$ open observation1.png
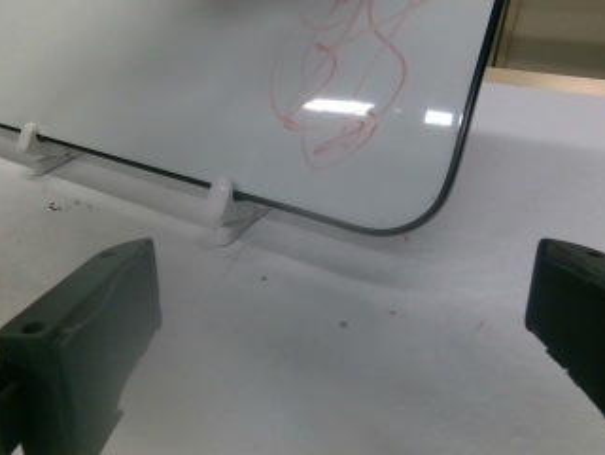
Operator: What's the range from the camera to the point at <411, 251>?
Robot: 20.8 centimeters
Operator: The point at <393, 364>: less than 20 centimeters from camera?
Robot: Yes
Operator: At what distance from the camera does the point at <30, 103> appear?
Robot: 28.4 centimeters
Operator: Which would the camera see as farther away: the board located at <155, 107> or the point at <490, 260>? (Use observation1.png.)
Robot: The board located at <155, 107>
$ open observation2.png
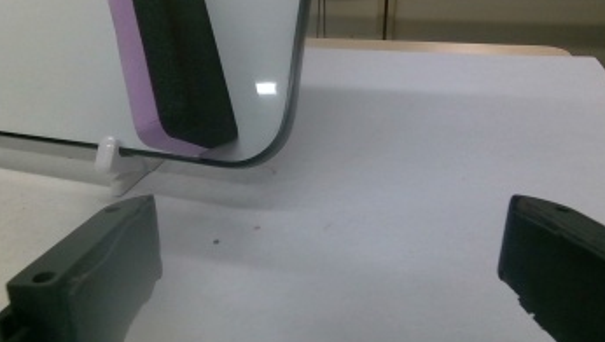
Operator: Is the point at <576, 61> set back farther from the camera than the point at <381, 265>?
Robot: Yes
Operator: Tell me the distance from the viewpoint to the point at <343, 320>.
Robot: 15.2 centimeters
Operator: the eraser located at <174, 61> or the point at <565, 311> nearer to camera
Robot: The point at <565, 311>
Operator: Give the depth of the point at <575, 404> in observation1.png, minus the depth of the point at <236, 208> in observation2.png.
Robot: -6.9 centimeters
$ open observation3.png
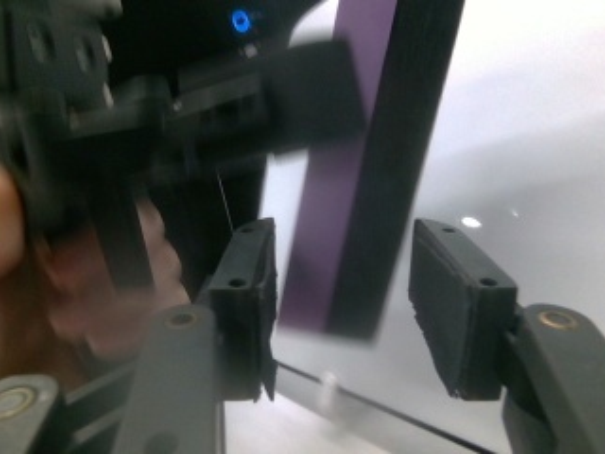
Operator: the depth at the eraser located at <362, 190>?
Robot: 10.0 centimeters
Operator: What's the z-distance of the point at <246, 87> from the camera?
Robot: 9.2 centimeters
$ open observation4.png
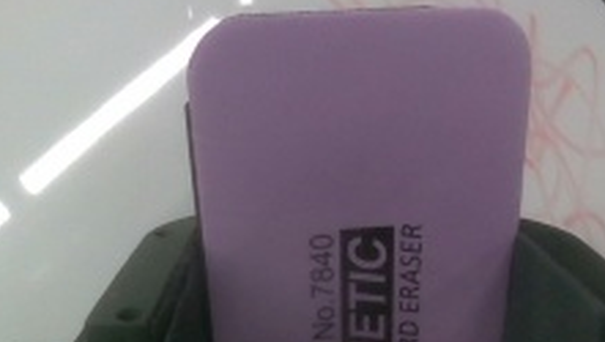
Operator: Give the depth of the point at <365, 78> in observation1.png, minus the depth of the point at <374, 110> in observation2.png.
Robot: -11.2 centimeters
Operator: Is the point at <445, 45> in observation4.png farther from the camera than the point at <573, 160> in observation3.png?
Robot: No
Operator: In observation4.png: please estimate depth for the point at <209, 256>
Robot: 8.6 centimeters
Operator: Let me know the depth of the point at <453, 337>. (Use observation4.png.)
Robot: 8.8 centimeters
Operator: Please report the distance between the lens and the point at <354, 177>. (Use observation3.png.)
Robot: 9.9 centimeters
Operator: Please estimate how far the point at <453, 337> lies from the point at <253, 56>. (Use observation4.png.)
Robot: 5.0 centimeters
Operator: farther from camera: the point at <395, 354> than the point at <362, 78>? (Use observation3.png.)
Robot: Yes
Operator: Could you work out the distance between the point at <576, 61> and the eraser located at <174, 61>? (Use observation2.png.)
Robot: 35.5 centimeters
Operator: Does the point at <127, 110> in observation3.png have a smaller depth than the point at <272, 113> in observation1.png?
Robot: Yes
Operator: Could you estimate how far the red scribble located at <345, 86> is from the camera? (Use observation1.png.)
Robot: 18.9 centimeters
